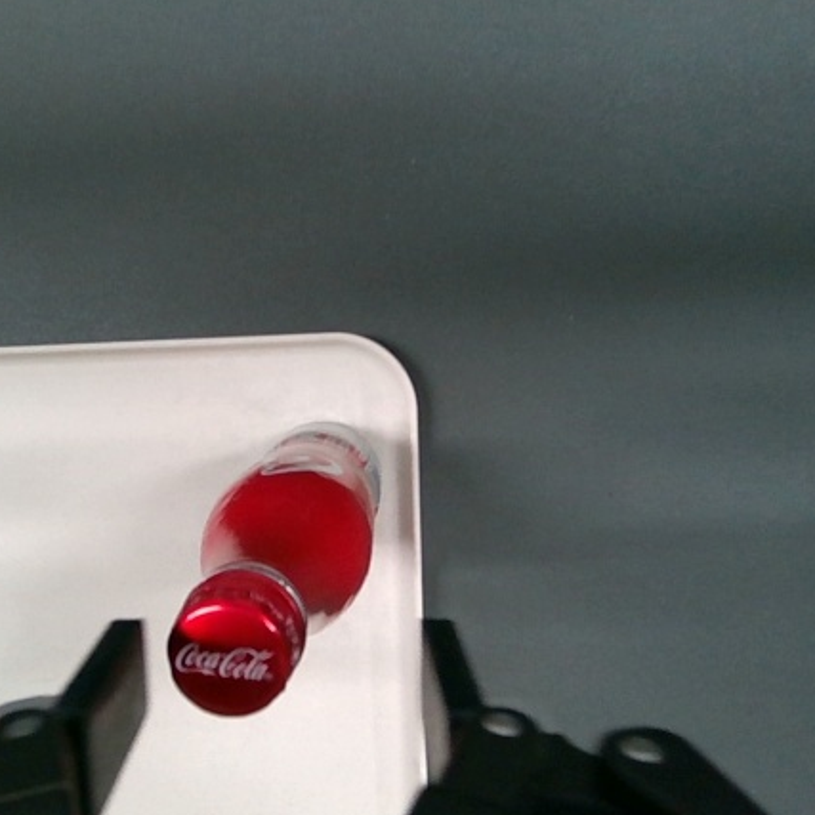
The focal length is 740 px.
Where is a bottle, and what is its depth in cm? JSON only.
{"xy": [271, 583], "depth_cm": 16.6}
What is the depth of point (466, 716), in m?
0.107
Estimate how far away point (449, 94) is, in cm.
30.9
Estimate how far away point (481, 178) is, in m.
0.312
